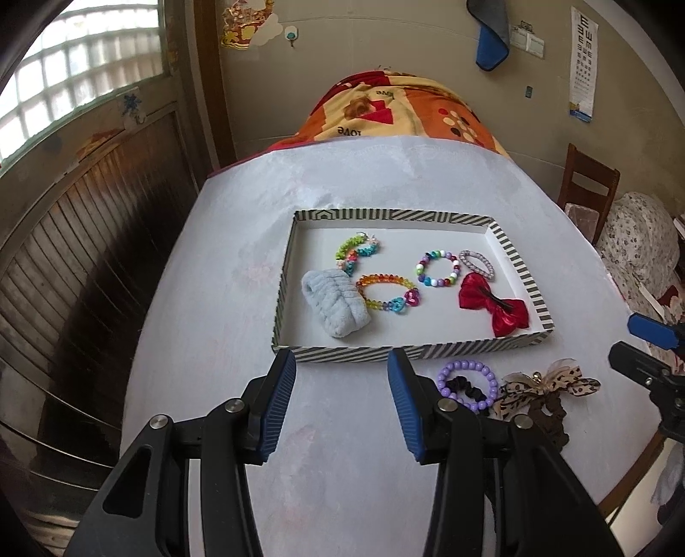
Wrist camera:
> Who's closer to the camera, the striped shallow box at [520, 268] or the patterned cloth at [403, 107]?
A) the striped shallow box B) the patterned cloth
A) the striped shallow box
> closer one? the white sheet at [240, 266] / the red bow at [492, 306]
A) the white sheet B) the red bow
B) the red bow
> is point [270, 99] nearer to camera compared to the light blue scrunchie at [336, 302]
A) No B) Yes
A) No
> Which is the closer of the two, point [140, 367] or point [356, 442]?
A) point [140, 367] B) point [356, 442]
B) point [356, 442]
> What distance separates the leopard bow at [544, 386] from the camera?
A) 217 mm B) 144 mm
A) 217 mm
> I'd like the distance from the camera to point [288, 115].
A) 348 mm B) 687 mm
B) 687 mm
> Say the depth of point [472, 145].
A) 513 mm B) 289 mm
A) 513 mm
